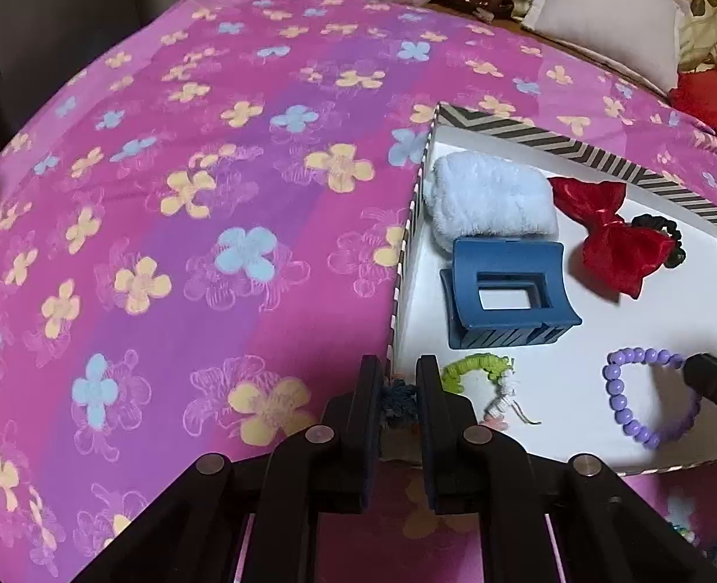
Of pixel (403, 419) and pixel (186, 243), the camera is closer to pixel (403, 419).
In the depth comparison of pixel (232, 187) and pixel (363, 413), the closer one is pixel (363, 413).
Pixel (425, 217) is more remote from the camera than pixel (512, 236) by 2.8 cm.
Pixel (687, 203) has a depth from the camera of 21.1 cm.
